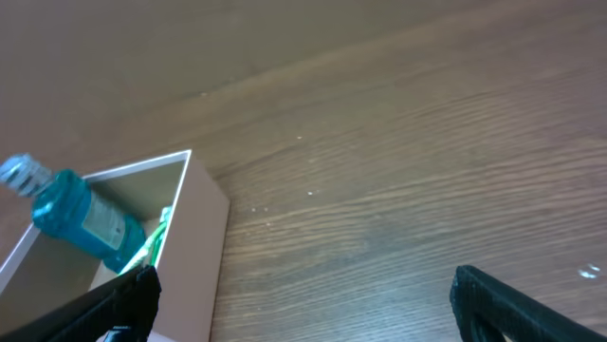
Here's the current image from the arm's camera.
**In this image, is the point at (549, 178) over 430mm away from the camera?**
Nope.

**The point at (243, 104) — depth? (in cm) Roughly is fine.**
58cm from the camera.

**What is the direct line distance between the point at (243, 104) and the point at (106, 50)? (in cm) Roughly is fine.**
My estimate is 28cm.

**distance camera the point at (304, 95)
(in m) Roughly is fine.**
That's 0.54m.

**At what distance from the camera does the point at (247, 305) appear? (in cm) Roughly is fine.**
It's about 32cm away.

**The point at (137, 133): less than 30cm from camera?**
Nope.

